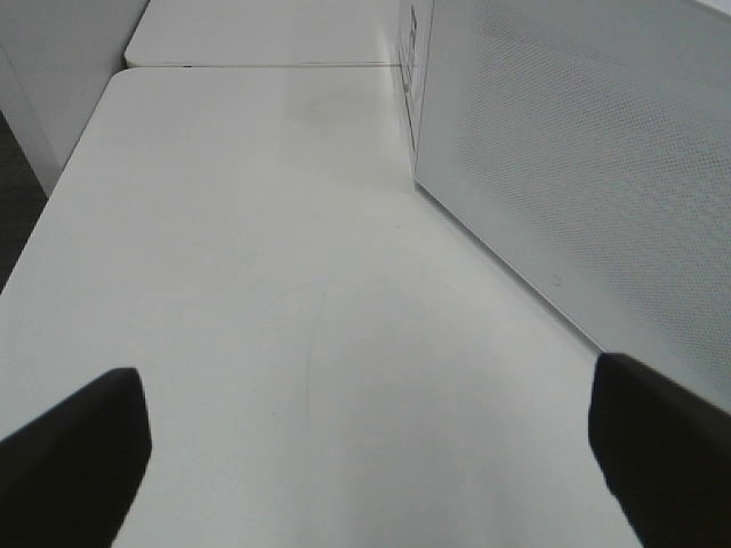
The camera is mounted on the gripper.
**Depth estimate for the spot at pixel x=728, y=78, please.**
26.5 cm.

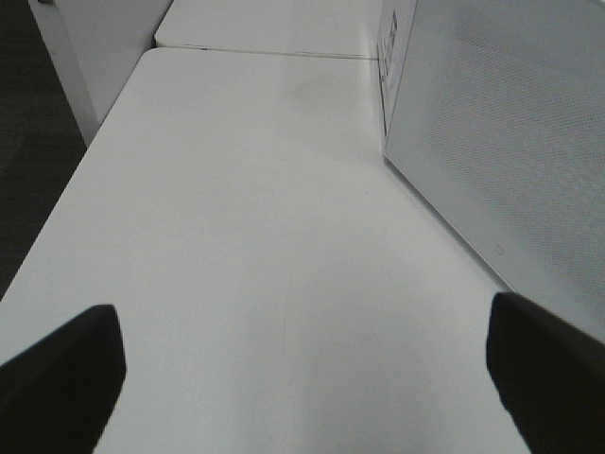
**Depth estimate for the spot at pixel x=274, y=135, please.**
55.4 cm.

